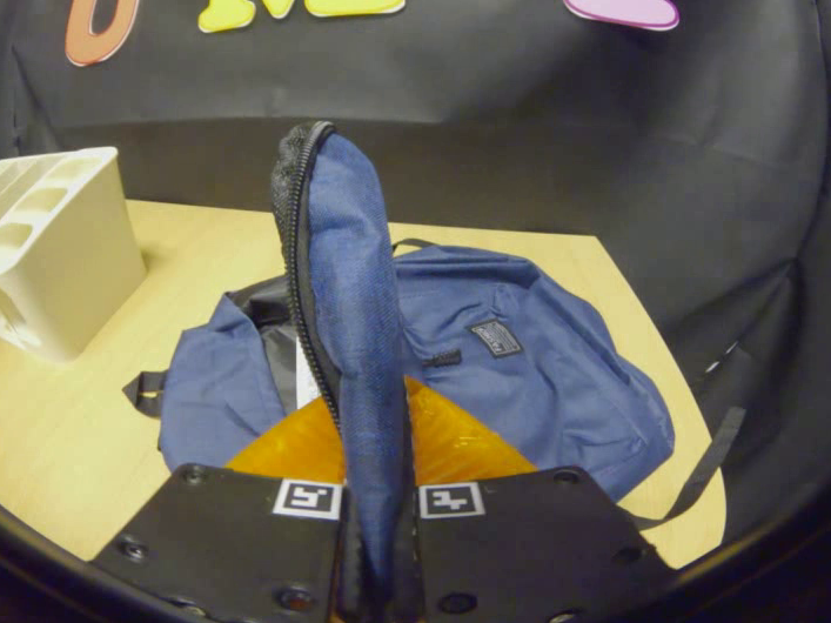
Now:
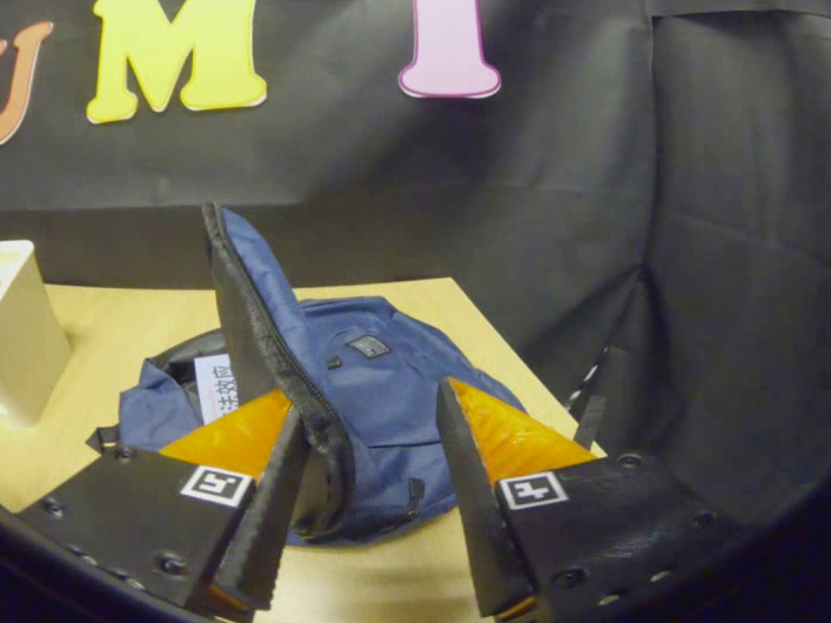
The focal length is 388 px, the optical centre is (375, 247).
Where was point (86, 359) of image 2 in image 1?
[159, 284]
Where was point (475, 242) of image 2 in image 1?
[631, 199]
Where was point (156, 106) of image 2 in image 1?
[277, 12]
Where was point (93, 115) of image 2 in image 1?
[205, 25]
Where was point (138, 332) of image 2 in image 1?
[228, 257]
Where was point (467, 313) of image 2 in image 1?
[614, 285]
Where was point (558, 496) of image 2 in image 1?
on the gripper
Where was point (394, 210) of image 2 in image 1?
[548, 148]
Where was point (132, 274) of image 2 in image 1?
[236, 193]
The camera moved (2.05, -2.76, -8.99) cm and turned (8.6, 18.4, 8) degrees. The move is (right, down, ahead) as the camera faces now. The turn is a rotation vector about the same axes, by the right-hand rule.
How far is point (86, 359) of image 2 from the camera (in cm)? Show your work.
Match in image 1: (159, 284)
Lens distortion: too large to triangulate
Depth by eye ≈ 41.1 cm
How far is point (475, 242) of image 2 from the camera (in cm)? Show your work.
Match in image 1: (631, 199)
Lens distortion: too large to triangulate
Depth by eye ≈ 65.6 cm
